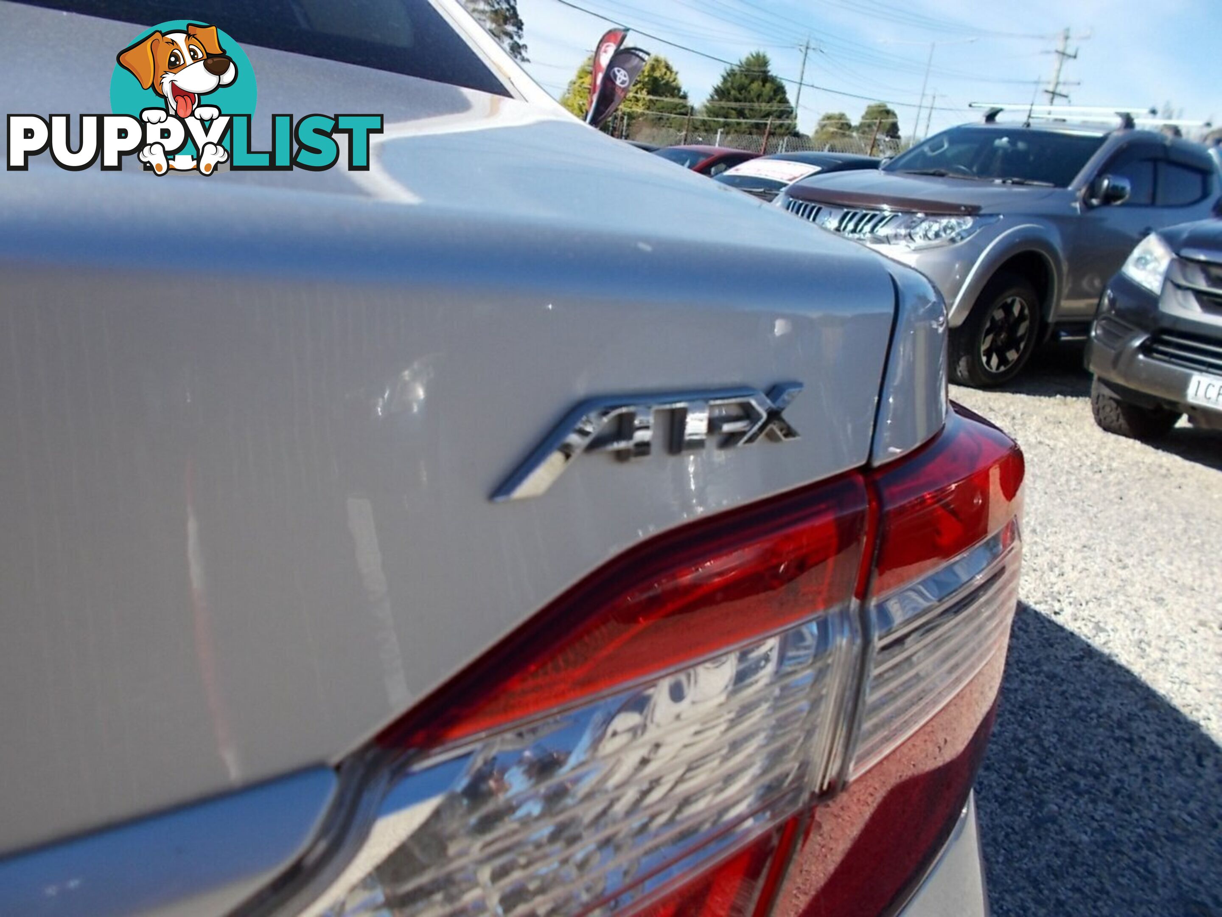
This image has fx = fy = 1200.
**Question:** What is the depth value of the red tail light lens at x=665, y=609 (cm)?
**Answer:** 45.8 cm

